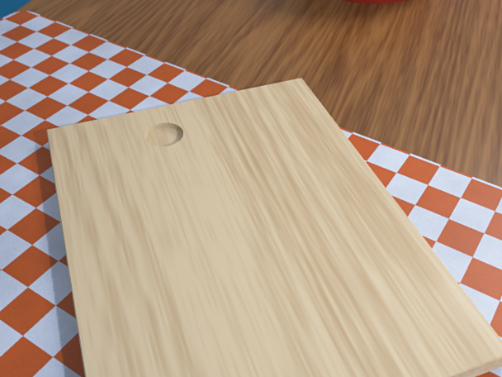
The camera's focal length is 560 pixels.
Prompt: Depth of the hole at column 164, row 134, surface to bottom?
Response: 0.4 cm

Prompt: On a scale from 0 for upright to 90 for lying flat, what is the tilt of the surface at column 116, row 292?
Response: 90°

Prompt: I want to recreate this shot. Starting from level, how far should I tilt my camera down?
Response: 43°

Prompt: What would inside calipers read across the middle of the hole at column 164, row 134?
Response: 2.1 cm

